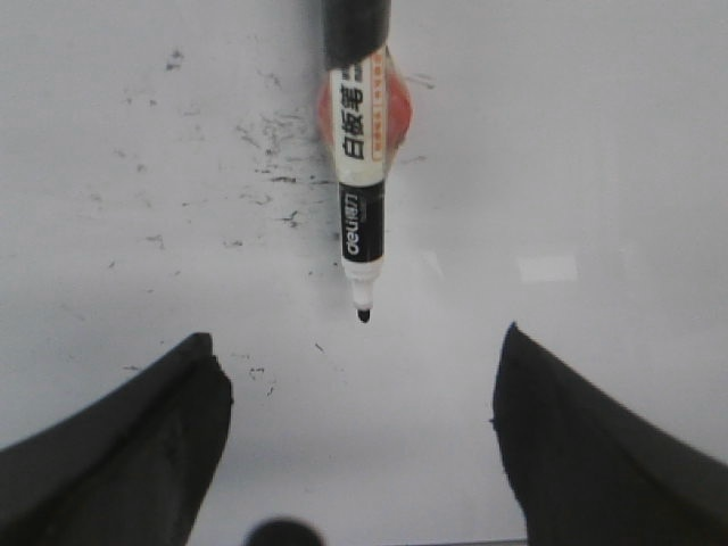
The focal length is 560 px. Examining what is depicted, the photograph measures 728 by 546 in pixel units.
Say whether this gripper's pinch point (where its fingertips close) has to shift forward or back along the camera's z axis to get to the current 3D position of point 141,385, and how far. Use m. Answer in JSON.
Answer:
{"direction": "back", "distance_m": 0.029}

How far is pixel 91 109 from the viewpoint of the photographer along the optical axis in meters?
0.18

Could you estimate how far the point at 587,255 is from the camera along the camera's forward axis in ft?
0.70

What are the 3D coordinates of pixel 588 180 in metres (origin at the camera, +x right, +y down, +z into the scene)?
(0.079, -0.025, 0.198)

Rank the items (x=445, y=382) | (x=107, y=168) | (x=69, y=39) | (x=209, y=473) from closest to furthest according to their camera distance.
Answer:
1. (x=209, y=473)
2. (x=69, y=39)
3. (x=107, y=168)
4. (x=445, y=382)

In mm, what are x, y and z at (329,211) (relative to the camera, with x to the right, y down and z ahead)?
(-13, -14, 203)

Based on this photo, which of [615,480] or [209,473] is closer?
[615,480]

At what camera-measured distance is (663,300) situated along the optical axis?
0.744 feet

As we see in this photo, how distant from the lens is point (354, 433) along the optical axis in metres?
0.27

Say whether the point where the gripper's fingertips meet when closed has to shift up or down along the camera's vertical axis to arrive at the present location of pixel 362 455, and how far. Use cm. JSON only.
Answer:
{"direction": "down", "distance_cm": 6.7}

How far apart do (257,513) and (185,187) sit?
0.18m

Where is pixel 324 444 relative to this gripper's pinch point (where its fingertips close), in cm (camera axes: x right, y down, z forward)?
(-1.9, 6.0, 15.3)

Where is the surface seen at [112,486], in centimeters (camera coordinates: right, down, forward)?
(-2.9, 2.7, 6.6)

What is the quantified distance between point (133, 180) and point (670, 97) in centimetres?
18.0

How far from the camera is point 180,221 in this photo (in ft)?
0.67

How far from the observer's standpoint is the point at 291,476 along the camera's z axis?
0.28 meters

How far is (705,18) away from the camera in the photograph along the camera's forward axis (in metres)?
0.17

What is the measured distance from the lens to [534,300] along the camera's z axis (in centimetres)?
22.6

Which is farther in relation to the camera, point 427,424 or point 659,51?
point 427,424

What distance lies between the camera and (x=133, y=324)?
22.9 centimetres

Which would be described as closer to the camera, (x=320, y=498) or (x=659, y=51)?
(x=659, y=51)

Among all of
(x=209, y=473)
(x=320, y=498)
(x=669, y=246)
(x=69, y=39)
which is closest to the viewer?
(x=209, y=473)

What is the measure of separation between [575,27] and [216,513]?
0.901 feet

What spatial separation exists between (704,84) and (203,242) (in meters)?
0.18

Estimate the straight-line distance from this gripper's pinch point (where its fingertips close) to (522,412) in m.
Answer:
0.03

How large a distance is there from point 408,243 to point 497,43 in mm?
76

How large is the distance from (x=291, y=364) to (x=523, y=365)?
6.14 inches
